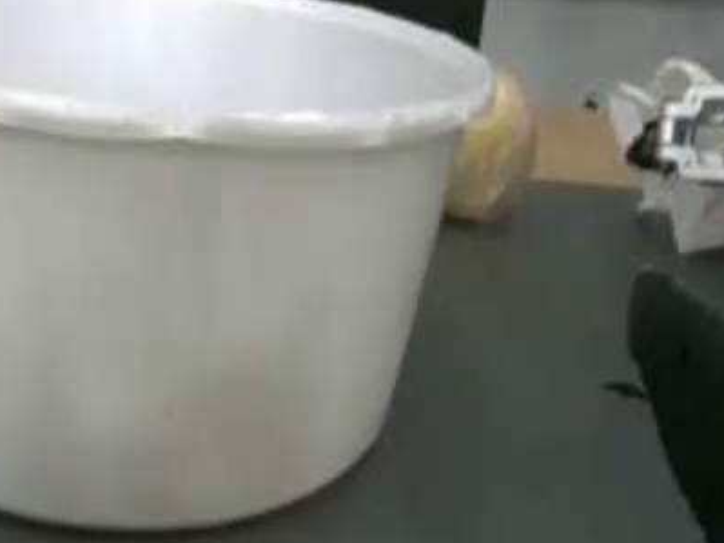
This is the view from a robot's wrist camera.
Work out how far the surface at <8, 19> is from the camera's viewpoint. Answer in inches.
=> roughly 13.3 inches
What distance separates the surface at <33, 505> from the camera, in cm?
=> roughly 20.9 centimeters
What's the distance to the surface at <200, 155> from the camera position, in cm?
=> roughly 18.0 centimeters
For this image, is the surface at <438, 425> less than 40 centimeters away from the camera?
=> yes
